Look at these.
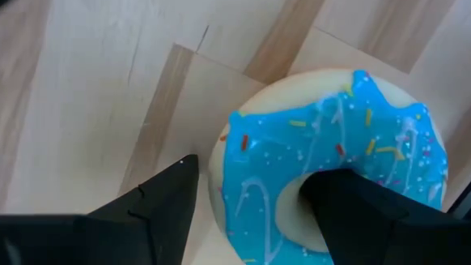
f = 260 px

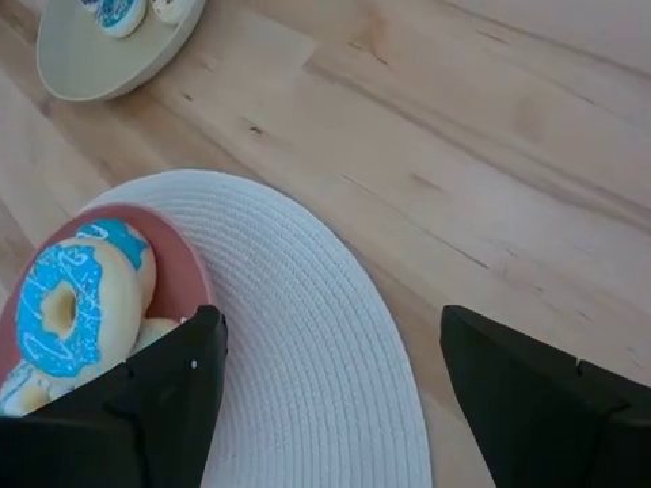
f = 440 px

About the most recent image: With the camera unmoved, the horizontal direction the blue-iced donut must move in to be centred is right.
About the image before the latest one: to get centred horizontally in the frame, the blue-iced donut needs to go left.
